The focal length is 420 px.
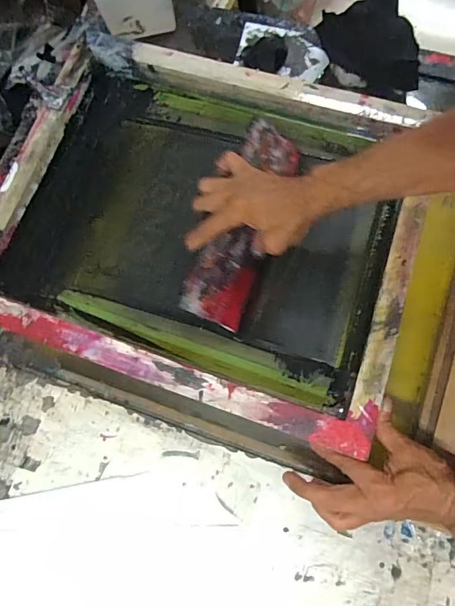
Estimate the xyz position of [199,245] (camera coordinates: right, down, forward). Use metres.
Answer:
(-0.028, -0.064, 0.451)

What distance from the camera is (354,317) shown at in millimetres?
478

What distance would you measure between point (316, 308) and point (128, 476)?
11.17 inches

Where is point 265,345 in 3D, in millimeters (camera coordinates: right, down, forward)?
(47, 48, 489)

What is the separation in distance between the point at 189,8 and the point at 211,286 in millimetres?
433

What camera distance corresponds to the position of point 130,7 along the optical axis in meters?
0.547

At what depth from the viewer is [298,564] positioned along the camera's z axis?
1.490ft

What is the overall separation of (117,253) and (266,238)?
208mm

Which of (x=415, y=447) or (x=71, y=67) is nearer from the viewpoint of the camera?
(x=415, y=447)

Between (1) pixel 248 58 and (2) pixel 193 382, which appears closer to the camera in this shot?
(2) pixel 193 382

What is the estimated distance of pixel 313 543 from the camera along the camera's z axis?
454mm

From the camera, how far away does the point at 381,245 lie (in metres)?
0.479

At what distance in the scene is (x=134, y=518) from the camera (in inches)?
19.24

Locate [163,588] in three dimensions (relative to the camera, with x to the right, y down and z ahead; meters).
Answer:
(-0.065, 0.299, 0.475)

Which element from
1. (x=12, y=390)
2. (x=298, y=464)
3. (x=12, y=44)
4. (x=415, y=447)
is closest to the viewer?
(x=415, y=447)

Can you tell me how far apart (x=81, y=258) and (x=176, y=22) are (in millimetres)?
363

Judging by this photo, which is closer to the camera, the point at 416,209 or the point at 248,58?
the point at 416,209

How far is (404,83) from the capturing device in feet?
1.627

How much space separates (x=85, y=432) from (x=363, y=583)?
34.1 cm

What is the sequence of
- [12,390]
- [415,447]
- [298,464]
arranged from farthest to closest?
[12,390] → [298,464] → [415,447]

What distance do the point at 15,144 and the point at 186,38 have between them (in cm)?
28.3

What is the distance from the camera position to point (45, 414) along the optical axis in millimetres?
520

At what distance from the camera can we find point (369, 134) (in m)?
0.502
